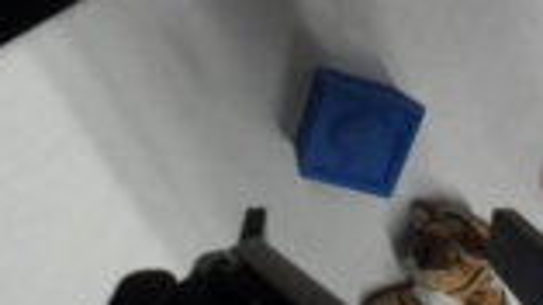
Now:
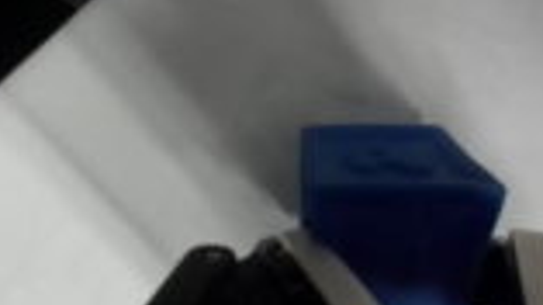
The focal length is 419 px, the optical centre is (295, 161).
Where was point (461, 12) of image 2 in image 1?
[406, 9]
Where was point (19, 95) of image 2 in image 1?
[97, 10]
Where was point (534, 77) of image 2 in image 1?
[445, 60]
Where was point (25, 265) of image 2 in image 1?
[69, 140]
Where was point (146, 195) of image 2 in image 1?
[174, 100]
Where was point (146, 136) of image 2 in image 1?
[184, 56]
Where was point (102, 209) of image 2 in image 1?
[138, 105]
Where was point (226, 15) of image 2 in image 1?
out of view
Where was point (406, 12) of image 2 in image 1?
[372, 2]
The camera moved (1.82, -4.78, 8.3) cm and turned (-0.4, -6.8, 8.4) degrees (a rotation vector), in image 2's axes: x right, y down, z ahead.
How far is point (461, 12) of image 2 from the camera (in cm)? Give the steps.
Same point in image 1: (406, 9)
Lens distortion: small
Corrected for the turn = (406, 9) rotated by (0.4, 6.8, -8.4) degrees = (436, -19)
Disparity in y = -19 − 12 = -31 px
Pixels from centre = -19 − 161 = -180 px
Depth = (focal length × move down − pixels from centre × move ahead) / disparity = (419 × (-4.78) − (-180) × 8.3) / (-31) = (-2002.82 − (-1494)) / (-31) = -508.82 / (-31) = 16.4 cm
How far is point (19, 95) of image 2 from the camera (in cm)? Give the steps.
Same point in image 1: (97, 10)
Lens distortion: small
Corrected for the turn = (97, 10) rotated by (0.4, 6.8, -8.4) degrees = (136, 40)
Disparity in x = 136 − 19 = 117 px
Pixels from centre = 136 − 295 = -159 px
Depth = (focal length × move right − pixels from centre × move ahead) / disparity = (419 × 1.82 − (-159) × 8.3) / 117 = (762.58 − (-1319.7)) / 117 = 2082.28 / 117 = 17.8 cm
